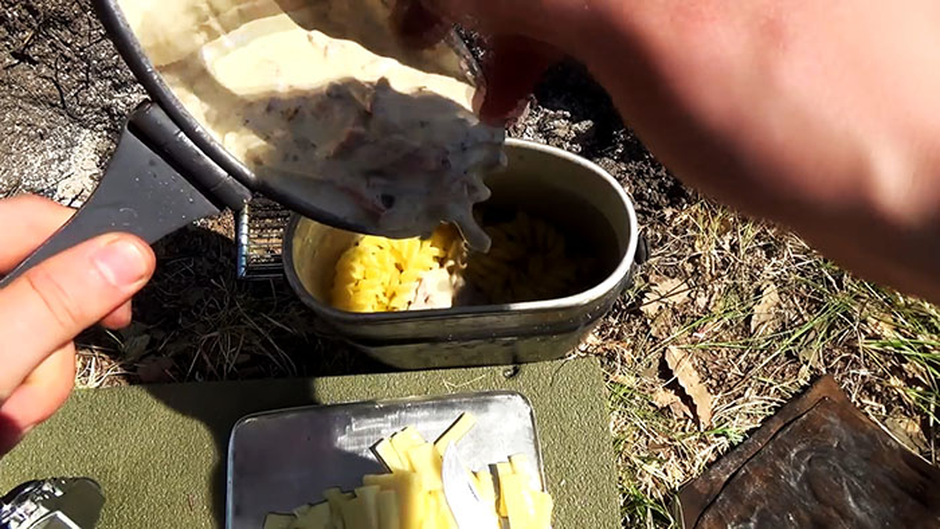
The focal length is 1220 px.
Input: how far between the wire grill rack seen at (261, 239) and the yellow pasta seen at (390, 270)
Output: Approx. 9.1 centimetres.
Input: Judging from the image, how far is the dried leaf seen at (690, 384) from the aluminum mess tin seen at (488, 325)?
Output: Approx. 13.8 centimetres.
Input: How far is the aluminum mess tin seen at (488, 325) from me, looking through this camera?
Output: Approx. 56.4 centimetres.
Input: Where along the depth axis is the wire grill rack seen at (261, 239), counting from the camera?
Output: Approx. 65.8 centimetres.
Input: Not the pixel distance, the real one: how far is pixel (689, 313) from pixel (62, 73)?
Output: Approx. 36.3 centimetres.
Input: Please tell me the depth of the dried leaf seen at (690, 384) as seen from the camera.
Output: Approx. 64.3 centimetres.
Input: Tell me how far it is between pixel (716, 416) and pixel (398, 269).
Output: Approx. 18.2 centimetres.
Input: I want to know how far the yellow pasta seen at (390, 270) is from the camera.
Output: Approx. 60.6 centimetres.
